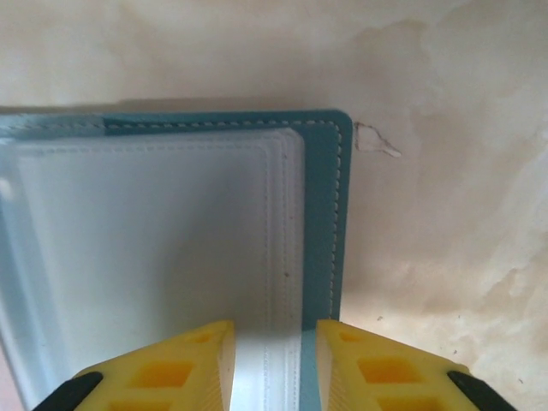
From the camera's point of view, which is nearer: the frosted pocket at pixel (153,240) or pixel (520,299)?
frosted pocket at pixel (153,240)
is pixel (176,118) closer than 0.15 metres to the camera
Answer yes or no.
yes
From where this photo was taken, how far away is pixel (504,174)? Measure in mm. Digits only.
102
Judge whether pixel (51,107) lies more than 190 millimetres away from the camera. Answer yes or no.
no
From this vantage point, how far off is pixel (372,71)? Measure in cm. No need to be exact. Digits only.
9
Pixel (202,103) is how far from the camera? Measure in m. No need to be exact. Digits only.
0.08
